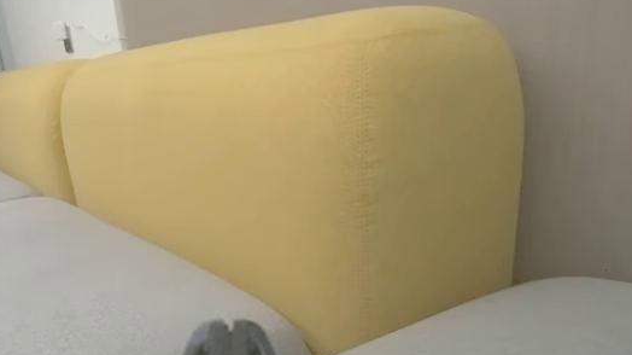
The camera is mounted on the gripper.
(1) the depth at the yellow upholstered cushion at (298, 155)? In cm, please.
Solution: 74.0 centimetres
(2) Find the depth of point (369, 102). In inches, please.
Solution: 27.0 inches
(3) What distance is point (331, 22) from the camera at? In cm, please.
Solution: 80.2 centimetres
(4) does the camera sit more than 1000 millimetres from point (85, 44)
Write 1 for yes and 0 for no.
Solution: 1
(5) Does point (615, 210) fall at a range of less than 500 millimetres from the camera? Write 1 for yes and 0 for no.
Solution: 0
